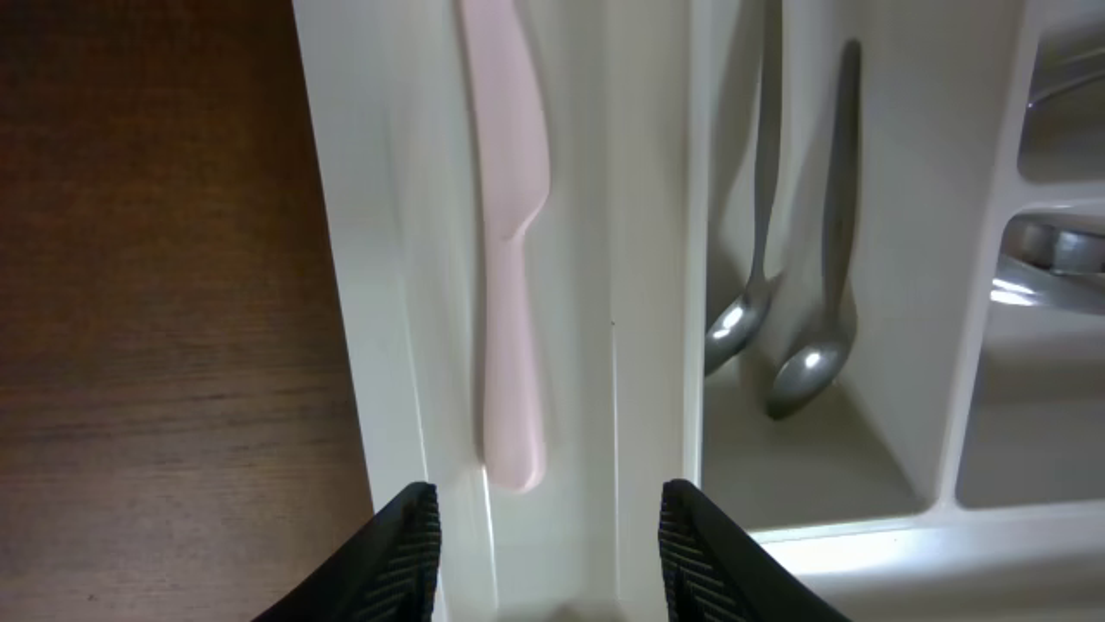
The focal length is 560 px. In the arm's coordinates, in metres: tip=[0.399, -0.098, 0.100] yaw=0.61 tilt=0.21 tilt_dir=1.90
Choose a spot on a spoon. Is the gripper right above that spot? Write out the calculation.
Spoon: pixel (812, 368)
Spot straight below the gripper: (534, 330)
Offset right in the image ≈ 0.104 m
Offset up in the image ≈ -0.015 m
Image right, in the arm's axes = (cos(yaw), sin(yaw)) = (cos(0.61), sin(0.61)) = (0.820, 0.573)
Image up, in the arm's axes = (-sin(yaw), cos(yaw)) = (-0.573, 0.820)
Move = offset right × image right + offset up × image up = 0.104 × (0.820, 0.573) + (-0.015) × (-0.573, 0.820) = (0.094, 0.047) m
New position = tip + move = (0.399, -0.098) + (0.094, 0.047) = (0.493, -0.051) m
Distance to move = √(0.094² + 0.047²) = 0.105 m
Lined up (within 0.02 m)? 0.105 ≥ 0.02, so no
